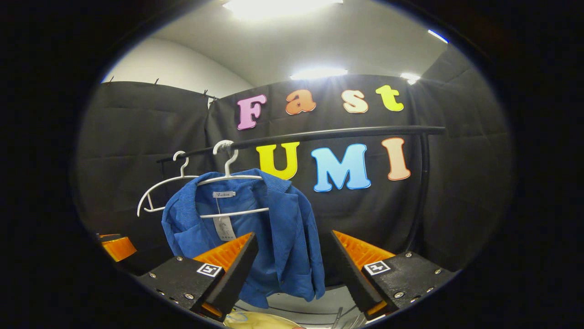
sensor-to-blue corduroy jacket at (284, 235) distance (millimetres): 334
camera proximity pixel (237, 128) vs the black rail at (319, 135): black rail at (319, 135)
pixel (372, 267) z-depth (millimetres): 61
